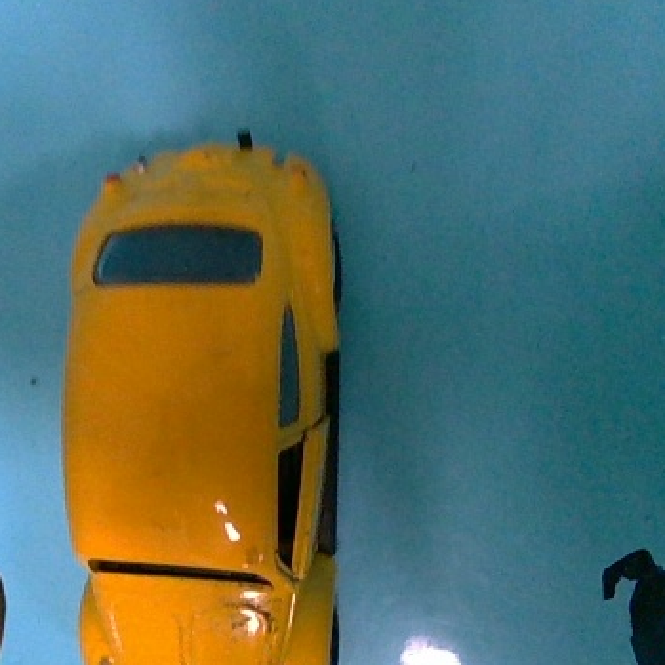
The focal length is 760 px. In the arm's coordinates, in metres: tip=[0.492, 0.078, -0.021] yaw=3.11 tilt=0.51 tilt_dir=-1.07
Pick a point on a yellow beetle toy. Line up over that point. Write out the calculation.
Yellow beetle toy: pixel (199, 429)
Where the gripper would land: (317, 539)
Offset right in the image: about -0.017 m
Offset up in the image: about 0.017 m
Image right, in the arm's axes = (cos(yaw), sin(yaw)) = (cos(3.11), sin(3.11)) = (-1.000, 0.032)
Image up, in the arm's axes = (-sin(yaw), cos(yaw)) = (-0.032, -1.000)
Move = offset right * image right + offset up * image up = -0.017 * (-1.000, 0.032) + 0.017 * (-0.032, -1.000) = (0.016, -0.018) m
New position = tip + move = (0.492, 0.078) + (0.016, -0.018) = (0.508, 0.060) m
Distance to move = sqrt(0.016^2 + (-0.018)^2) = 0.024 m
Lined up to begin with (within 0.02 m)? 0.024 >= 0.02, so no
